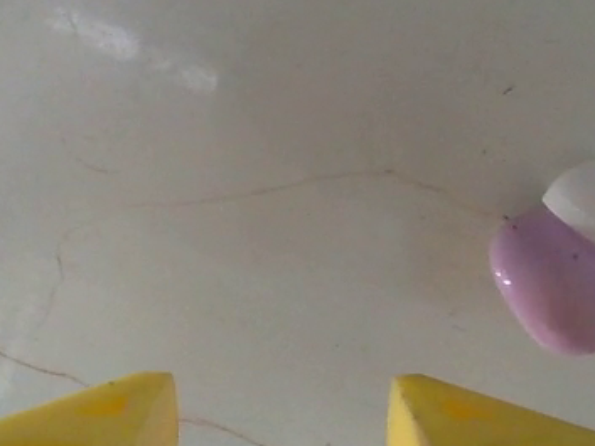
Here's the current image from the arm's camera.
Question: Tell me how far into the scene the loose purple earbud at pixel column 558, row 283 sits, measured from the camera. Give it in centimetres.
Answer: 9.6 centimetres

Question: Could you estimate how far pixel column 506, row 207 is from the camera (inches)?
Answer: 3.9 inches

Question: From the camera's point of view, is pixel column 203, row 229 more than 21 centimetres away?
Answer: no

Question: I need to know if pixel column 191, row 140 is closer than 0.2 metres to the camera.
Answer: yes

